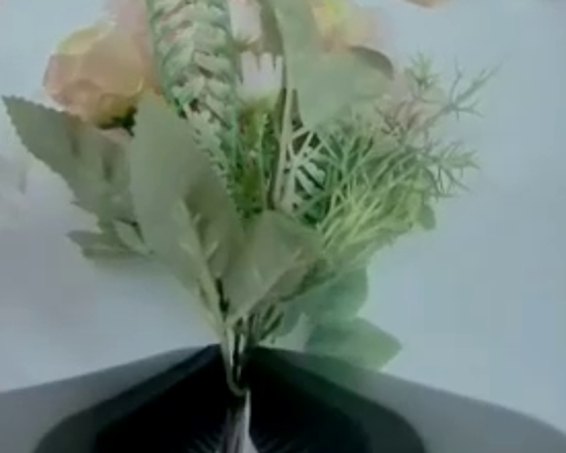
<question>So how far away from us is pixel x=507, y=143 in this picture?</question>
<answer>Somewhere near 0.154 metres.</answer>
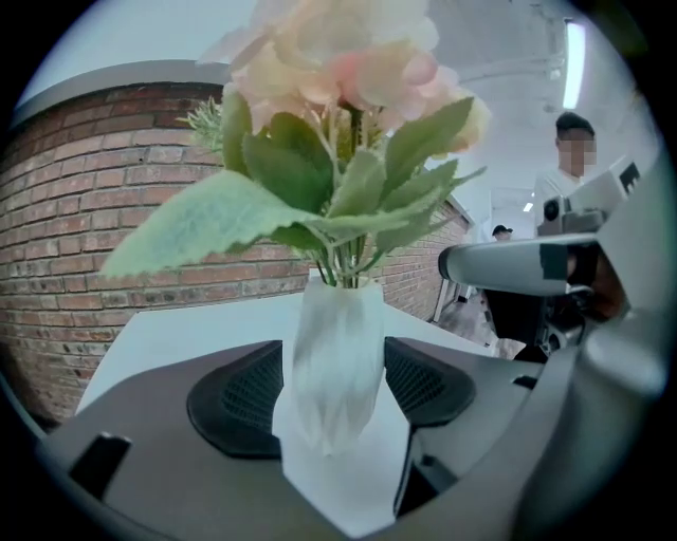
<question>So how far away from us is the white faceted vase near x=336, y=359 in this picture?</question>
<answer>Somewhere near 0.075 metres.</answer>
